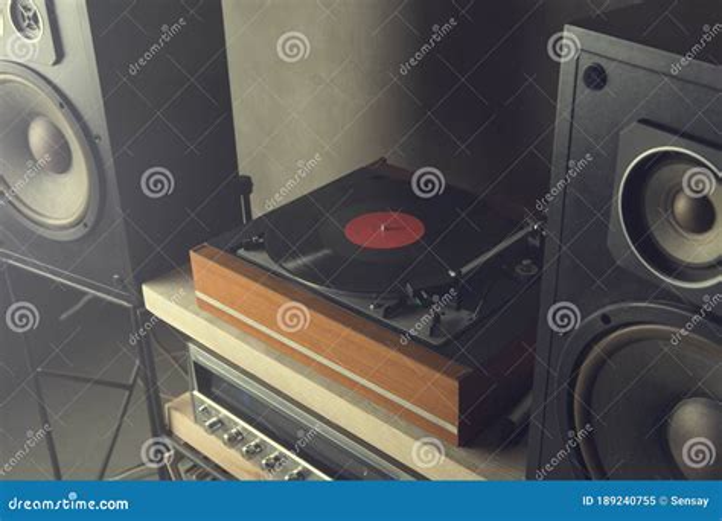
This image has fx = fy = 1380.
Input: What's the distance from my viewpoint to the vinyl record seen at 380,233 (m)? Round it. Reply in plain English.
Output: Depth: 1.6 meters.
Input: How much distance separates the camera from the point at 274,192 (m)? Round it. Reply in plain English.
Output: I'd say 2.2 meters.
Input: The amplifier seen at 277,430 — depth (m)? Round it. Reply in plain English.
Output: About 1.7 meters.
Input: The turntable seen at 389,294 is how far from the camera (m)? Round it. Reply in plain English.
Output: It's roughly 1.5 meters from the lens.
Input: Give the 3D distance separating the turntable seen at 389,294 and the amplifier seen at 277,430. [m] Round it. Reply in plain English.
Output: They're about 0.3 meters apart.
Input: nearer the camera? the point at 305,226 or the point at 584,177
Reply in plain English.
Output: I'd say the point at 584,177.
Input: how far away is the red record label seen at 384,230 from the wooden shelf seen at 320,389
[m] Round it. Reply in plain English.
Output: roughly 0.2 meters
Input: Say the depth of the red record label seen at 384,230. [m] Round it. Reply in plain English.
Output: Approximately 1.6 meters.
